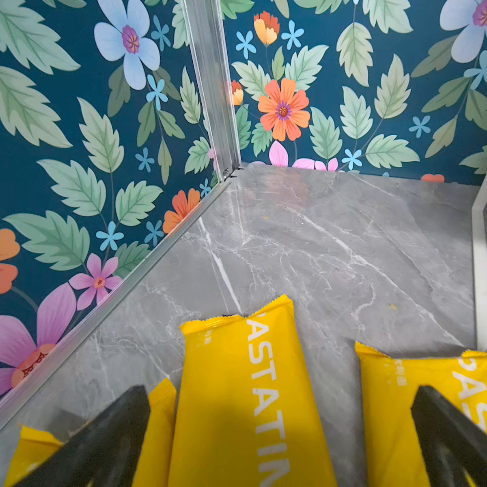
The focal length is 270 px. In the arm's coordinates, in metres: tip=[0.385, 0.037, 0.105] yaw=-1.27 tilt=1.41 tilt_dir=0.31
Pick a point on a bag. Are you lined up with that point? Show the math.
Bag: at (248, 433)
Where the gripper would land if lowered straight down: (285, 471)
Gap right in the picture ≈ -0.020 m
Gap up in the picture ≈ 0.017 m
Picture right, in the arm's axes = (cos(yaw), sin(yaw)) = (cos(-1.27), sin(-1.27)) = (0.296, -0.955)
Picture up, in the arm's axes = (-sin(yaw), cos(yaw)) = (0.955, 0.296)
Move = gap right × picture right + gap up × picture up = -0.020 × (0.296, -0.955) + 0.017 × (0.955, 0.296) = (0.010, 0.024) m
Target = tip + move = (0.385, 0.037) + (0.010, 0.024) = (0.395, 0.061) m
Distance to move = √(0.010² + 0.024²) = 0.026 m
Lined up (within 0.02 m)? 0.026 ≥ 0.02, so no
